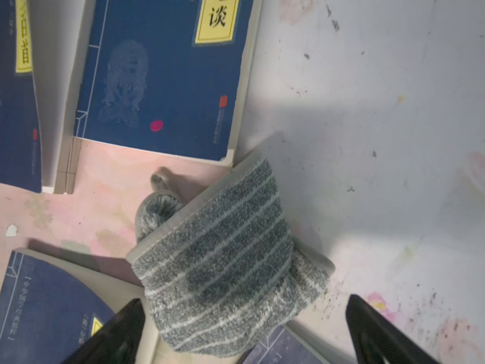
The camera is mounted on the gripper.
### distance from camera to pixel column 143, row 292, in centimeters?
16.3

### camera to the grey cloth at column 216, row 252 distance pls
I need it in centimeters.
11.9

### how far pixel column 74, row 16 from the grey cloth at column 216, row 252
I need it in centimeters.
19.4

### The pink-spotted book at column 166, row 79 to pixel column 143, row 292, how far, in centimeters?
15.9

### What depth does the camera see the pink-spotted book at column 166, row 79 at, in centimeters?
15.6

### I want to know how far pixel column 74, row 16 is from the camera. I need it in centimeters.
15.2

### Which one is closer up, pixel column 322, row 332 or pixel column 243, row 296?
pixel column 243, row 296

